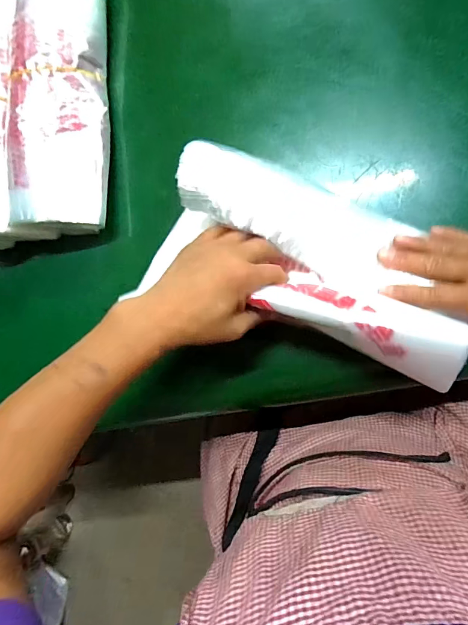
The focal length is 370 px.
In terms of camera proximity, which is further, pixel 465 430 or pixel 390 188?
pixel 465 430

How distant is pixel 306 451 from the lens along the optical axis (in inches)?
16.86

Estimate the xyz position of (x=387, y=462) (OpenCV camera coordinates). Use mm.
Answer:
(155, 151, 365)

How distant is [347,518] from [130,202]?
0.39 m

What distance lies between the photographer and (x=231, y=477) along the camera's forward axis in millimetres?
486

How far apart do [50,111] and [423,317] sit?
418 millimetres

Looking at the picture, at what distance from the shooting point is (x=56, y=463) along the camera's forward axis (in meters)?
0.27

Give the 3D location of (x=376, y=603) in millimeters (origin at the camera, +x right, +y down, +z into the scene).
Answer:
(74, 149, 187)

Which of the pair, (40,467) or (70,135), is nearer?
(40,467)

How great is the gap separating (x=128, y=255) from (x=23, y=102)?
184 mm

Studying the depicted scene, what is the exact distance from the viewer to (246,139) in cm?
38.9

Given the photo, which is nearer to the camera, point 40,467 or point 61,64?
point 40,467

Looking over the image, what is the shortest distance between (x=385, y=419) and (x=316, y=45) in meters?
0.43

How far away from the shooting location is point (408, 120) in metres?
0.35

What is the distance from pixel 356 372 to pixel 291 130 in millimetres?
254

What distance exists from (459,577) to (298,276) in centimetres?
23.6

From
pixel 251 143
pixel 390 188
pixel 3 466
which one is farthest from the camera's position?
pixel 251 143

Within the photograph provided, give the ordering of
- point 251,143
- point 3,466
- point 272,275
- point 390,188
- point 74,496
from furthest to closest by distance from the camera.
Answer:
point 74,496
point 251,143
point 390,188
point 272,275
point 3,466

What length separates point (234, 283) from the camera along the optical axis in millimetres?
288

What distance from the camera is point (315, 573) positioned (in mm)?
215

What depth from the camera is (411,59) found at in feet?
1.14

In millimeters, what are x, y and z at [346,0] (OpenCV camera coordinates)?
(117, -321, 370)

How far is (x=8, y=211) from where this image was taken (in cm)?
40.6
